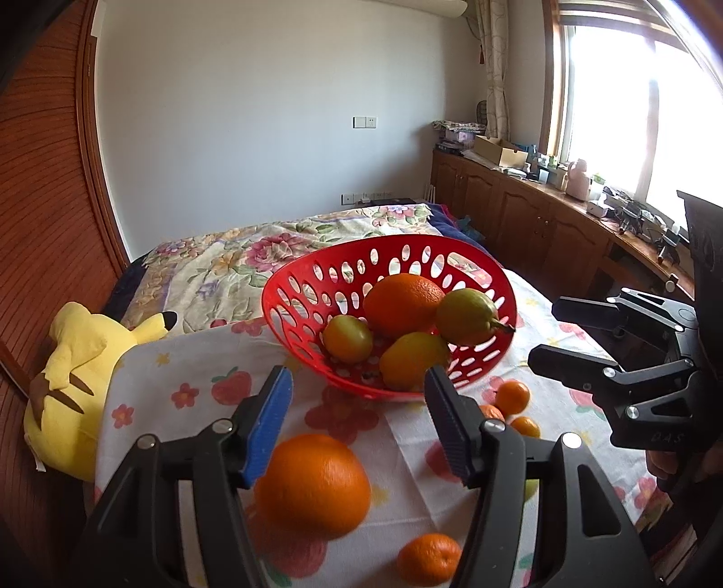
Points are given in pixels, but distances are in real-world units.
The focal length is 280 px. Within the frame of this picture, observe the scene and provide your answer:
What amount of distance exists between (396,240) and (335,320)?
13.5 centimetres

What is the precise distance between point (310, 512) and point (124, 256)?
7.571 feet

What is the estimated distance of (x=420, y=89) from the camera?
161.1 cm

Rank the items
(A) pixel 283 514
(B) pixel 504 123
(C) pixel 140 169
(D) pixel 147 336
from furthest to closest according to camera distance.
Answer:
(B) pixel 504 123, (C) pixel 140 169, (D) pixel 147 336, (A) pixel 283 514

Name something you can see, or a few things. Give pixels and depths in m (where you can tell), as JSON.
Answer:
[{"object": "green-yellow pear", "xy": [465, 316], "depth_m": 0.233}, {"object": "flowered cloth", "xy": [203, 362], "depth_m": 0.294}, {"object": "yellow plush", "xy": [76, 385]}, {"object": "red basket", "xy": [294, 289], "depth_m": 0.288}, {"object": "small mandarin", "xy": [429, 559]}, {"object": "big orange", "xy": [312, 485], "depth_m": 0.134}]

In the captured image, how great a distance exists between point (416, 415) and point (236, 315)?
65.8cm

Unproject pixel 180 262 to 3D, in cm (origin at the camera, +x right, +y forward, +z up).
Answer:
(-71.5, 93.5, 14.8)

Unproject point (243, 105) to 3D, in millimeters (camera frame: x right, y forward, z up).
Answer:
(-751, 1357, 1259)

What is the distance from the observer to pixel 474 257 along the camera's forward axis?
0.306m

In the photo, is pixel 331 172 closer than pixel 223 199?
No

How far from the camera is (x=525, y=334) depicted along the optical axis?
0.338 m

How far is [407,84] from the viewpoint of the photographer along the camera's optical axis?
1571 mm

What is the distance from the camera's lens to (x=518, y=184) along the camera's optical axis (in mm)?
1288

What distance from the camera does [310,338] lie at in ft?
0.923

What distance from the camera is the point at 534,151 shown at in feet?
4.506

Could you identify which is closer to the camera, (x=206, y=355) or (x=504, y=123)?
(x=206, y=355)

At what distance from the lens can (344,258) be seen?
0.345 metres

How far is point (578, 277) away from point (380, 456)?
4.479 ft
